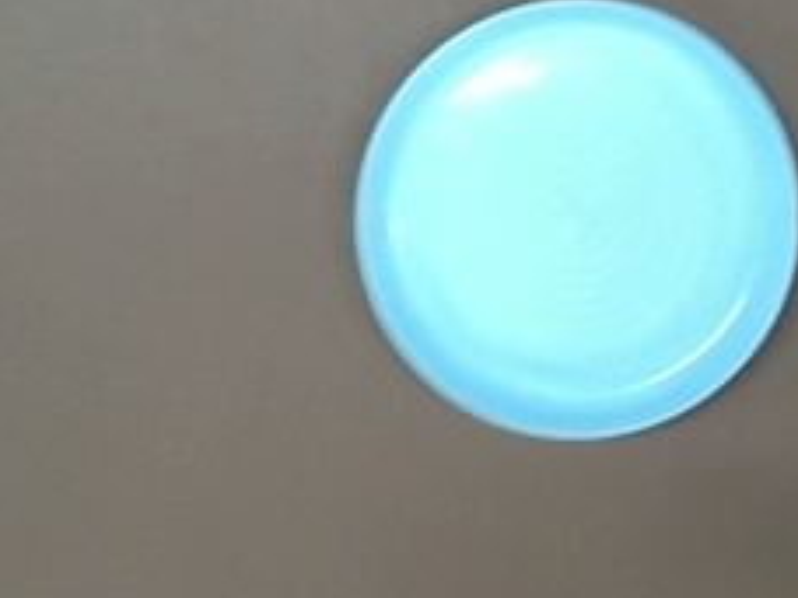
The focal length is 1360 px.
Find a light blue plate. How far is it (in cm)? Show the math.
Position in the image: (579, 194)
Endpoints: (579, 1), (579, 438)
Apparent size = 438 - 1 = 437 px
Physical size ≈ 18.6 cm
Distance from the camera = focal length * physical size / apparent size = 1360 * 18.6 / 437 = 57.9 cm
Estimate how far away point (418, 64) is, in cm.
59.3
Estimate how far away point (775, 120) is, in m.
0.56
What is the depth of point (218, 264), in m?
0.61
